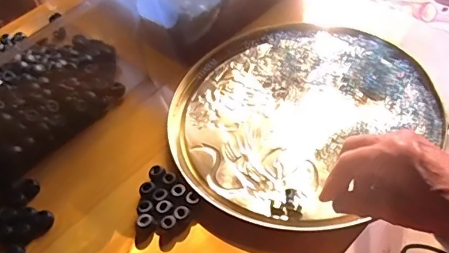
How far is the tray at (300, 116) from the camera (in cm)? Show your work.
Edges: (167, 127), (447, 127)
Real size: about 31.6 cm
Apparent size = 447 - 167 = 280 px
Focal length: about 460 px
Distance = focal length * real size / apparent size = 460 * 31.6 / 280 = 51.9 cm
